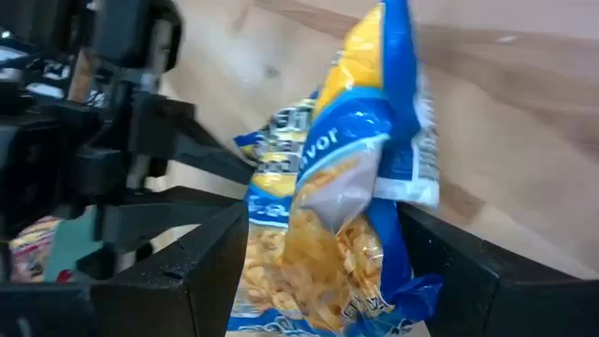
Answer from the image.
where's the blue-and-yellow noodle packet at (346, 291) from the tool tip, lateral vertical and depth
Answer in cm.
0.5cm right, 2.0cm down, 1.3cm back.
